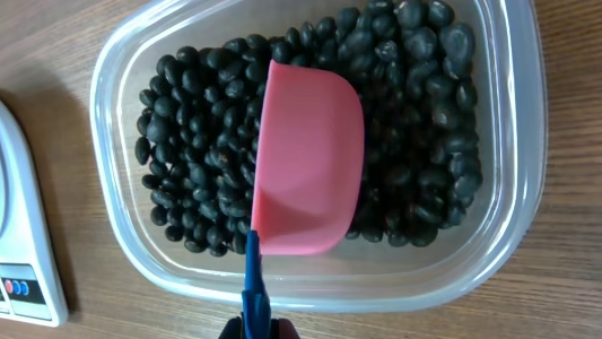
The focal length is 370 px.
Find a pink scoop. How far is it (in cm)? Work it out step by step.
Position in the image: (308, 164)
Endpoints: (300, 254), (319, 71)
Span in the image = √((319 − 300)² + (254 − 71)²) = 184 px
Real span ≈ 6.5 cm
Distance = focal length × real span / span in the image = 370 × 6.5 / 184 = 13.1 cm
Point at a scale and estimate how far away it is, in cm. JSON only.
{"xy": [6, 261], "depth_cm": 32.8}
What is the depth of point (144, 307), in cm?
28.1
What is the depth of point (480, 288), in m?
0.165
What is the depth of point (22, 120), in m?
0.313
